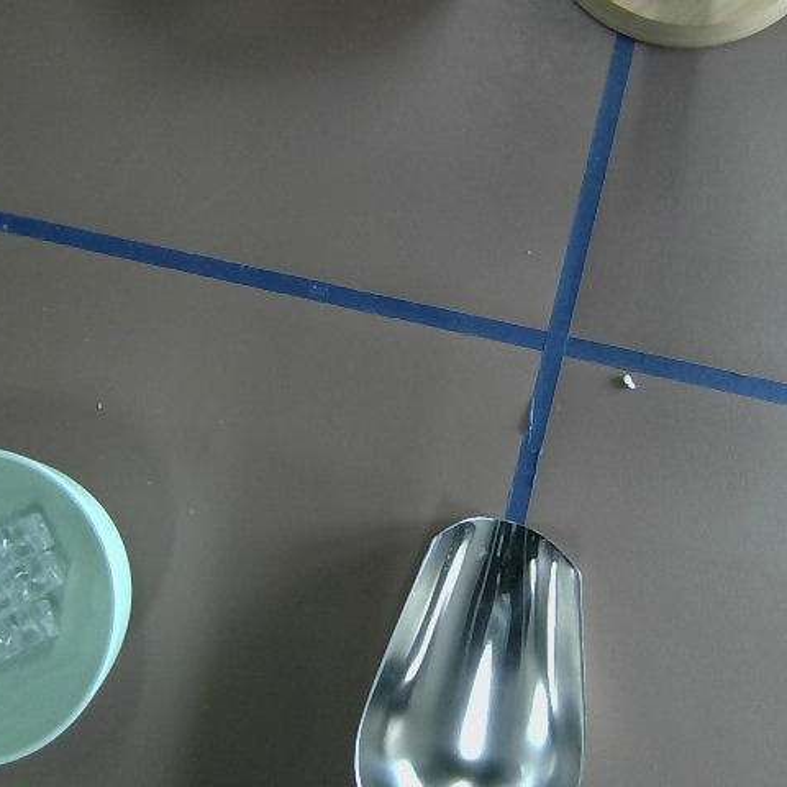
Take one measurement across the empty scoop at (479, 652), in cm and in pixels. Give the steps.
Physical size ≈ 9.0 cm
Edge pixels: (386, 652), (582, 652)
Size in pixels = 582 - 386 = 196 px
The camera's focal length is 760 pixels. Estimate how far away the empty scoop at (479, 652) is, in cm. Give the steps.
Depth = focal length · physical size / size in pixels = 760 · 9.0 / 196 = 34.9 cm
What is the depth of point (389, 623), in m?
0.37
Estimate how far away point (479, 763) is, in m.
0.33
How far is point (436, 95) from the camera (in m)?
0.39
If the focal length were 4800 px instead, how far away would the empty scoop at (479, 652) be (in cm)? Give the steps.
Depth = focal length · physical size / size in pixels = 4800 · 9.0 / 196 = 220.4 cm
